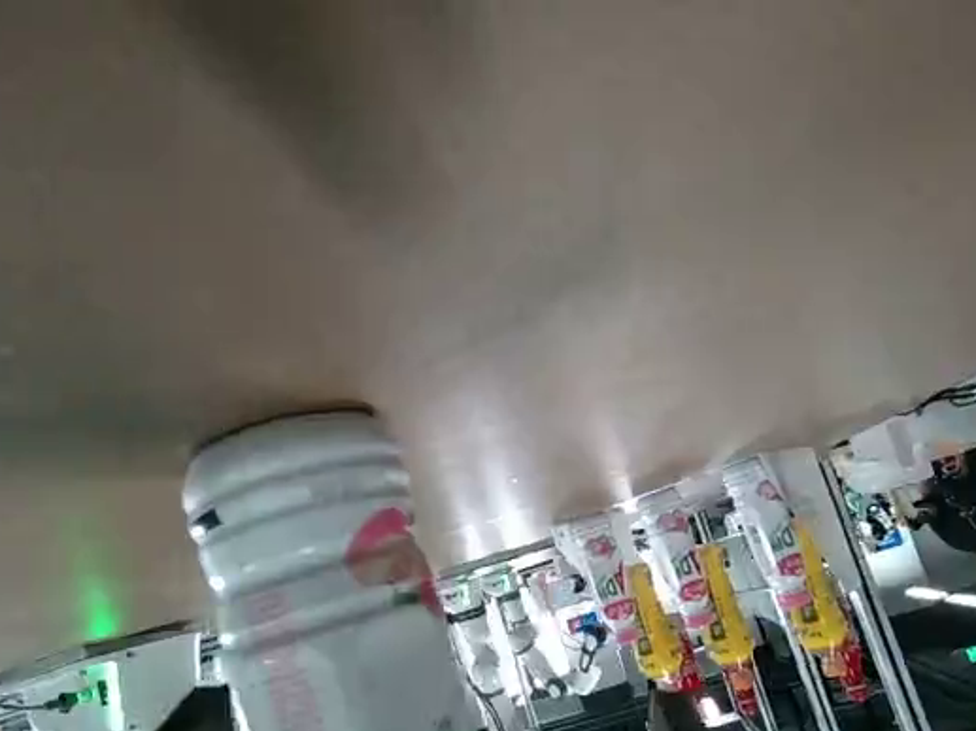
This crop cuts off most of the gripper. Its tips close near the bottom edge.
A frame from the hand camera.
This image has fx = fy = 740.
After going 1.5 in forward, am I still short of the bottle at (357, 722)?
No.
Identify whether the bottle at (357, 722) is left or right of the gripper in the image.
Left.
